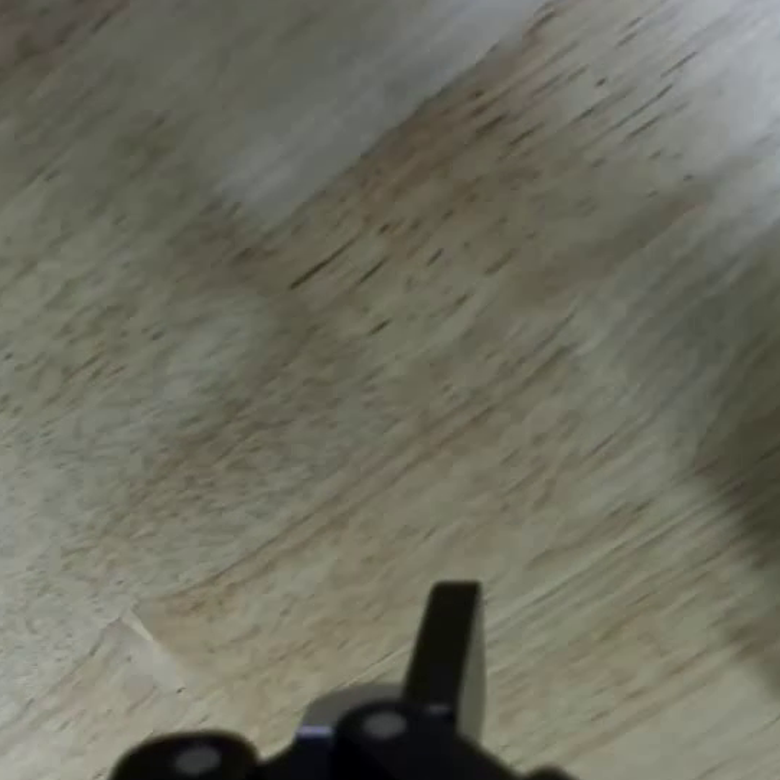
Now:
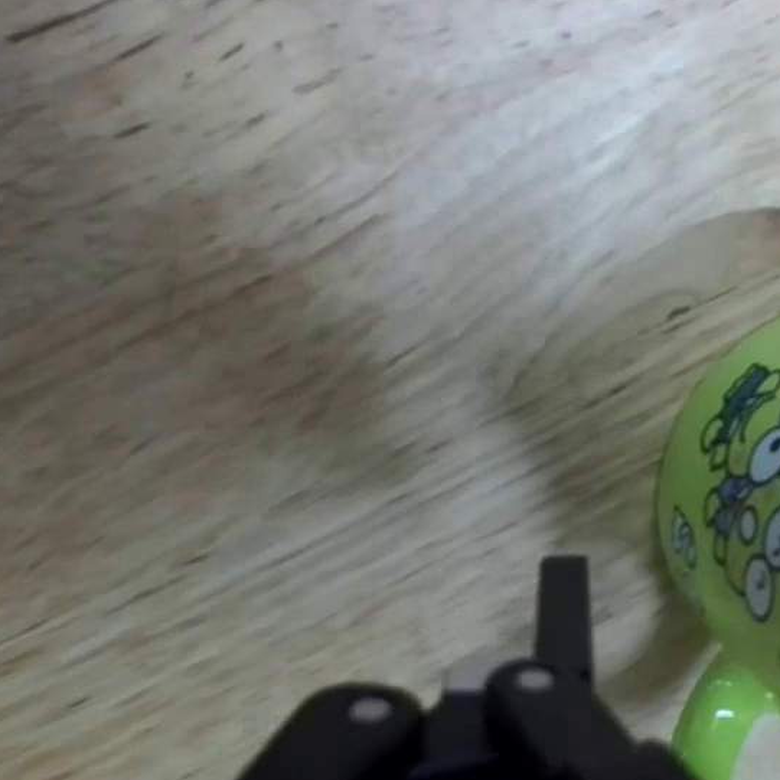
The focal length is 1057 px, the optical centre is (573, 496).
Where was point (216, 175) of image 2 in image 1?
[442, 343]
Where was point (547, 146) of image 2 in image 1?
[690, 266]
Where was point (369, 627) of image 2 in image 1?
[617, 638]
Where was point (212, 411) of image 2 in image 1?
[472, 504]
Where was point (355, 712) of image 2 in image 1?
on the gripper
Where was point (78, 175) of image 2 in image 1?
[352, 364]
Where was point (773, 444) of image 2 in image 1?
out of view
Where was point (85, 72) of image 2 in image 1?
[343, 296]
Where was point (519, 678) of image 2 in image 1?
on the gripper
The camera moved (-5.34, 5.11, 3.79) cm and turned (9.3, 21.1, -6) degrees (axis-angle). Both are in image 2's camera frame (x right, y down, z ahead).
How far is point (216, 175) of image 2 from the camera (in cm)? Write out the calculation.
In image 1: (442, 343)
Lens distortion: small
With the camera's turn undone = (442, 343) rotated by (-9.3, -21.1, 6) degrees = (22, 473)
Disparity in y = 473 - 175 = 298 px
Pixels from centre = 473 - 496 = -23 px
Depth = (focal length * move down - pixels from centre * move ahead) / disparity = (1057 * 5.11 - (-23) * 3.79) / 298 = (5401.27 - (-87.17)) / 298 = 5488.44 / 298 = 18.4 cm
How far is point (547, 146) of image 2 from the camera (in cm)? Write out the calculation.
In image 1: (690, 266)
Lens distortion: small
With the camera's turn undone = (690, 266) rotated by (-9.3, -21.1, 6) degrees = (310, 432)
Disparity in y = 432 - 146 = 286 px
Pixels from centre = 432 - 496 = -64 px
Depth = (focal length * move down - pixels from centre * move ahead) / disparity = (1057 * 5.11 - (-64) * 3.79) / 286 = (5401.27 - (-242.56)) / 286 = 5643.83 / 286 = 19.7 cm
